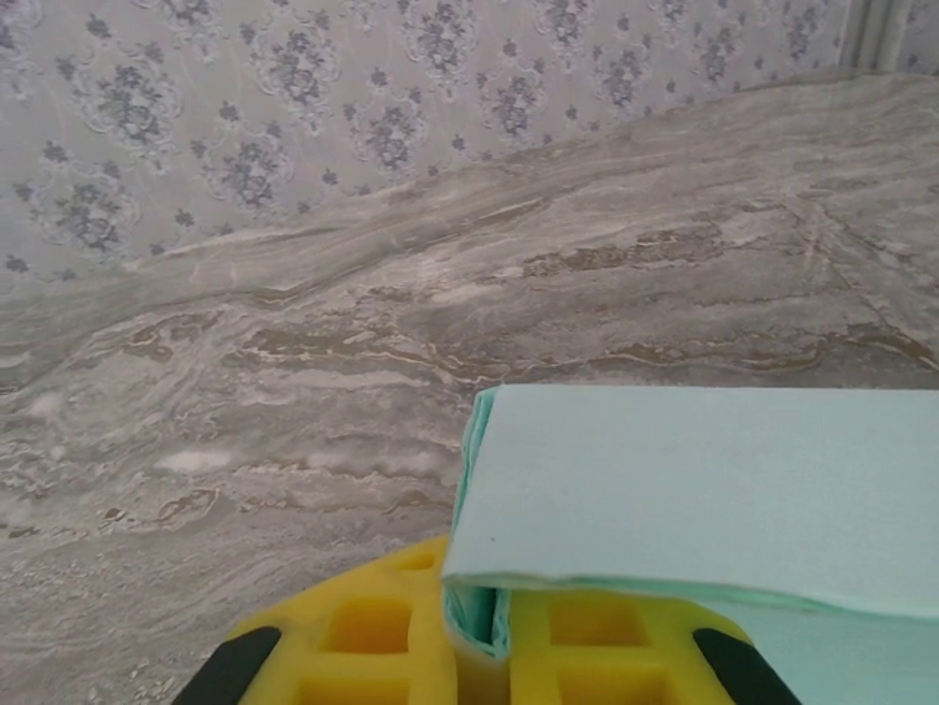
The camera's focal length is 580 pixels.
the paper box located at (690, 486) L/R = right
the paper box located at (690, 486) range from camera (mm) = 61
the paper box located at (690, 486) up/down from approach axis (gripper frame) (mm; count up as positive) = +33
